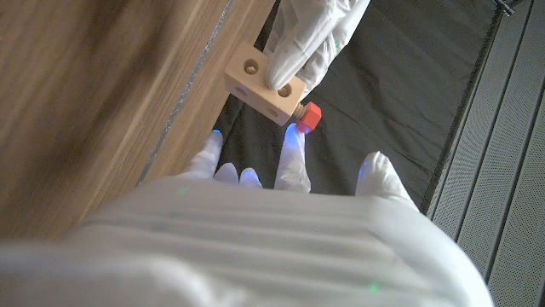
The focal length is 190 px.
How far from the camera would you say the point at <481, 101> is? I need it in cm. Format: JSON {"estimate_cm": 146.1}
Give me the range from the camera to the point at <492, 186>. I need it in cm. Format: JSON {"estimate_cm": 121.0}
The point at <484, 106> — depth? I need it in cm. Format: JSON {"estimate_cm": 143.4}
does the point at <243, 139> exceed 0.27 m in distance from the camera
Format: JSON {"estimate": true}
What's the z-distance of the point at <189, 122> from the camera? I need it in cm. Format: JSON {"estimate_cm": 41.9}
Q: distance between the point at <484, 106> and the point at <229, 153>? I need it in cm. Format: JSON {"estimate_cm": 195.3}
